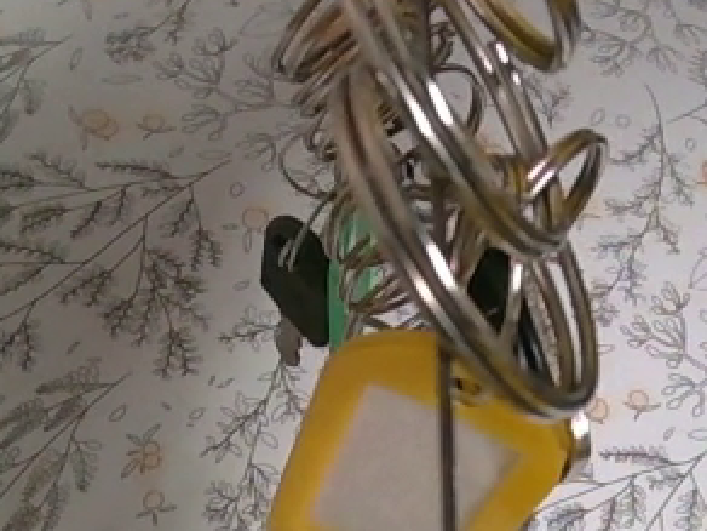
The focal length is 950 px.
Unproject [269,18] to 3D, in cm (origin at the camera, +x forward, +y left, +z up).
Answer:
(39.9, 3.3, 9.9)

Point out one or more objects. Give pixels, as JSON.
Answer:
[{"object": "dark key", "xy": [299, 289]}, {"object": "yellow tag", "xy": [410, 471]}]

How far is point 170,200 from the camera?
0.34m

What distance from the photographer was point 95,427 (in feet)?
0.96

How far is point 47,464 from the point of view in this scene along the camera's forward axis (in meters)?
0.29

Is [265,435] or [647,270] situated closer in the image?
[265,435]

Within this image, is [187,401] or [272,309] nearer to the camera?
[187,401]

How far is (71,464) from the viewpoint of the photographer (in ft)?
0.94

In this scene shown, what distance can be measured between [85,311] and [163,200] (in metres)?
0.05

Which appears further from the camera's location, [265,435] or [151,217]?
[151,217]

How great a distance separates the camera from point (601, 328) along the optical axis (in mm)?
337

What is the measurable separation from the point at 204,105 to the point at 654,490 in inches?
8.51

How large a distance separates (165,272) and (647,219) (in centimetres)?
18.5

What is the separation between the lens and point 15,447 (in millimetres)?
287

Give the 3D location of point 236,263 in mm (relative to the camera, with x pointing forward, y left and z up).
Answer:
(333, 40, 0)

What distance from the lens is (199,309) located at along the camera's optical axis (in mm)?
321

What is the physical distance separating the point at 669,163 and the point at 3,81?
0.26 metres

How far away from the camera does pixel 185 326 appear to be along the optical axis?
31.7cm
